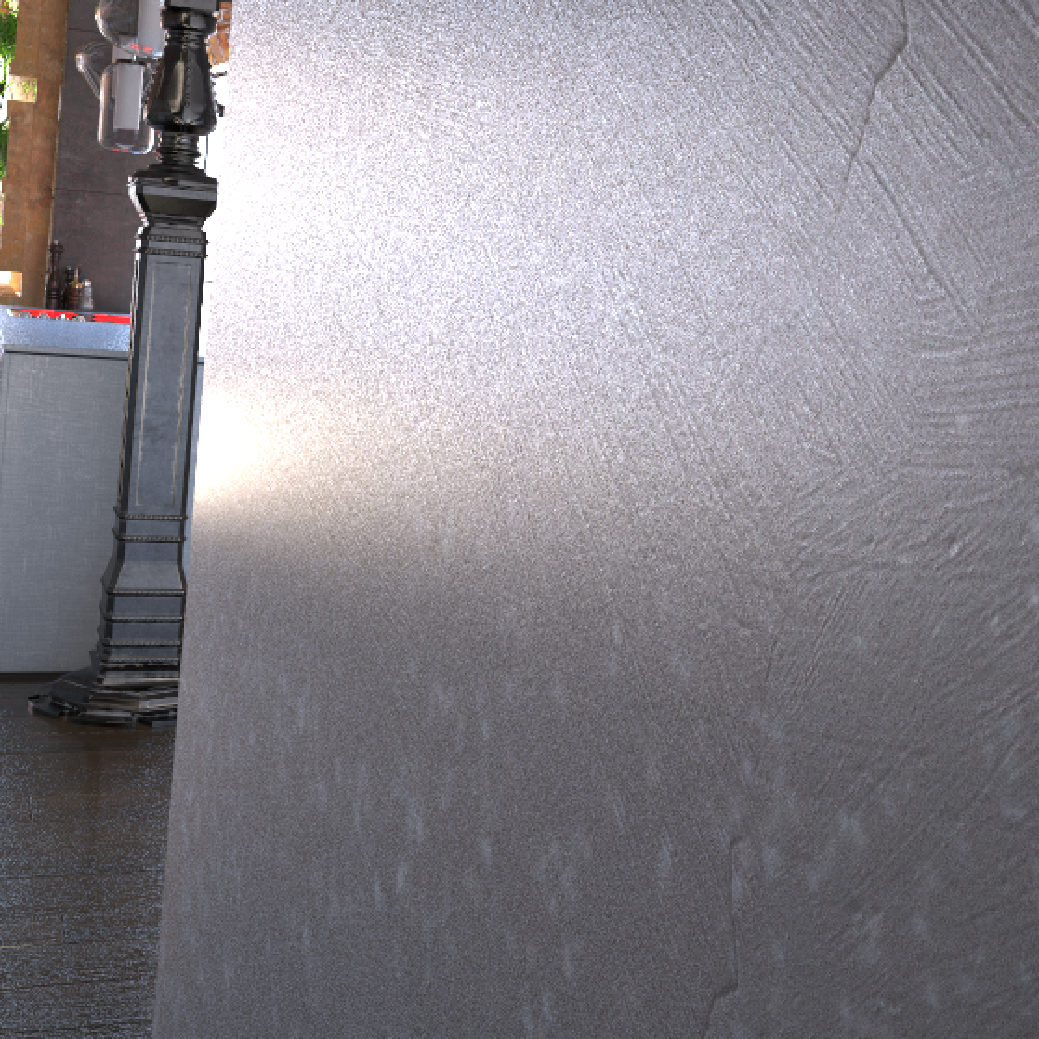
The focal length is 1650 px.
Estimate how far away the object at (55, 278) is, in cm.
678.4
